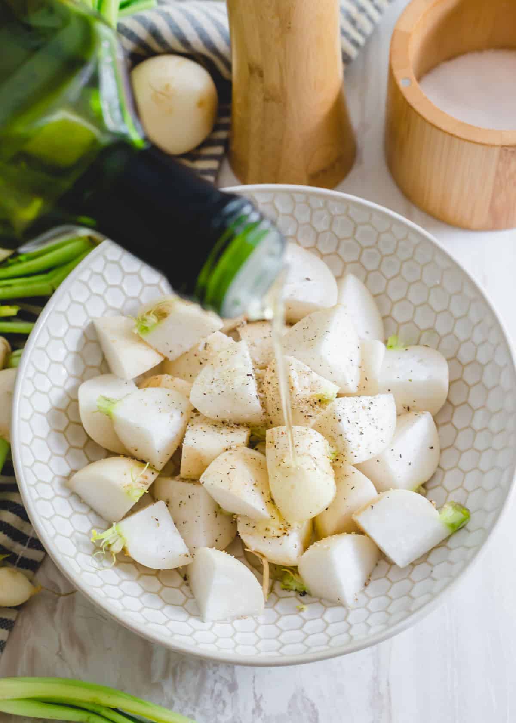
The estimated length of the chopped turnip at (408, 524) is 53 mm.
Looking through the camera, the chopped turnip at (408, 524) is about 529 mm away.
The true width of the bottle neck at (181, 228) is 33 mm.
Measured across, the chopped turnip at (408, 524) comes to 35 mm.
